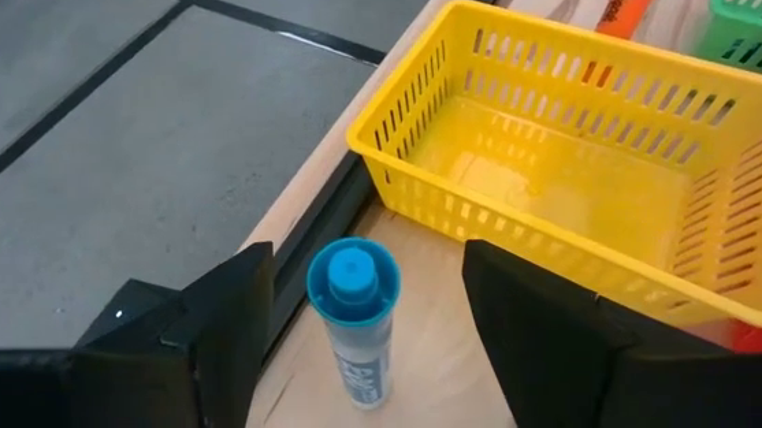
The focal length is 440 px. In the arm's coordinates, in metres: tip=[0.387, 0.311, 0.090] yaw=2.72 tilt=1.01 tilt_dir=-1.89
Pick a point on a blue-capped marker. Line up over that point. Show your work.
Blue-capped marker: pixel (352, 319)
Spot straight below the gripper: (394, 368)
Offset right in the image ≈ -0.003 m
Offset up in the image ≈ -0.019 m, ignoring height (the point only appears above the landing spot because of the viewpoint)
Image right, in the arm's axes = (cos(yaw), sin(yaw)) = (cos(2.72), sin(2.72)) = (-0.912, 0.409)
Image up, in the arm's axes = (-sin(yaw), cos(yaw)) = (-0.409, -0.912)
Move = offset right × image right + offset up × image up = -0.003 × (-0.912, 0.409) + (-0.019) × (-0.409, -0.912) = (0.011, 0.016) m
Target = tip + move = (0.387, 0.311) + (0.011, 0.016) = (0.398, 0.327) m
Distance to move = √(0.011² + 0.016²) = 0.019 m
Lined up before moving (within 0.02 m)? 0.019 < 0.02, so yes
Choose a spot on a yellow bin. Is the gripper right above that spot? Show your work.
Yellow bin: pixel (549, 160)
Spot straight below the gripper: (394, 368)
Offset right in the image ≈ 0.088 m
Offset up in the image ≈ 0.099 m
Image right, in the arm's axes = (cos(yaw), sin(yaw)) = (cos(2.72), sin(2.72)) = (-0.912, 0.409)
Image up, in the arm's axes = (-sin(yaw), cos(yaw)) = (-0.409, -0.912)
Move = offset right × image right + offset up × image up = 0.088 × (-0.912, 0.409) + 0.099 × (-0.409, -0.912) = (-0.121, -0.054) m
Target = tip + move = (0.387, 0.311) + (-0.121, -0.054) = (0.266, 0.257) m
Distance to move = √((-0.121)² + (-0.054)²) = 0.133 m
Lined up (within 0.02 m)? 0.133 ≥ 0.02, so no
